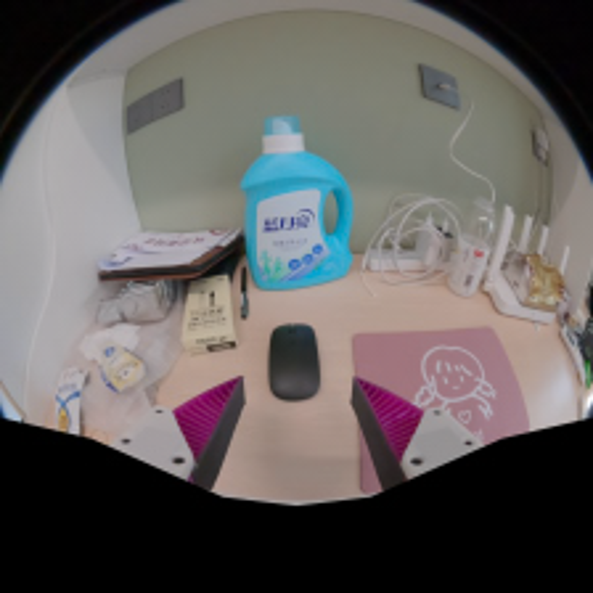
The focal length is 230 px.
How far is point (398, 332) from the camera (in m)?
0.303
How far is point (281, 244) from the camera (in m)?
0.340
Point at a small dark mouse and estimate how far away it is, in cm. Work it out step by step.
Position in the image: (292, 348)
Endpoints: (271, 361), (316, 361)
Size in pixels = 316 - 271 = 45 px
True size ≈ 5.0 cm
Depth = focal length · true size / size in pixels = 230 · 5.0 / 45 = 25.6 cm
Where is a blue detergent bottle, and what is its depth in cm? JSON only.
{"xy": [287, 189], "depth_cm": 29.3}
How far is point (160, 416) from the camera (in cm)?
8.7
